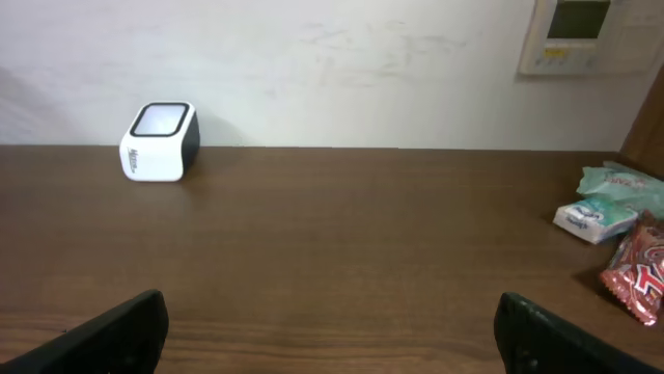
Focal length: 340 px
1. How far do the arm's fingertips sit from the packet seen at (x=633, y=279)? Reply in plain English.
Distance from the fingertips to the packet seen at (x=633, y=279): 357 millimeters.
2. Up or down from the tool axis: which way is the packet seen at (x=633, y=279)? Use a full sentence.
You'd move down.
